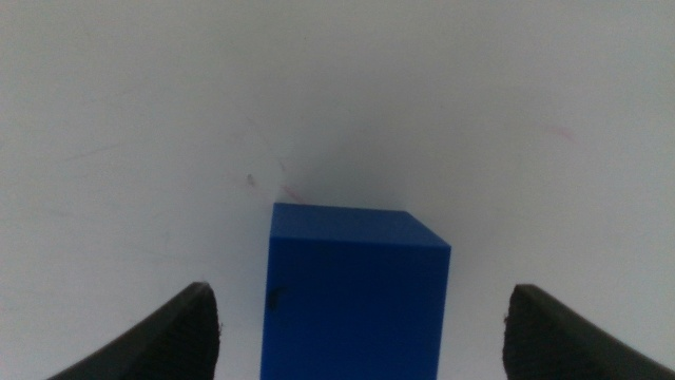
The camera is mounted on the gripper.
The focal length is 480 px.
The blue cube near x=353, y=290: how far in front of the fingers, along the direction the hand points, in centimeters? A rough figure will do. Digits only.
1
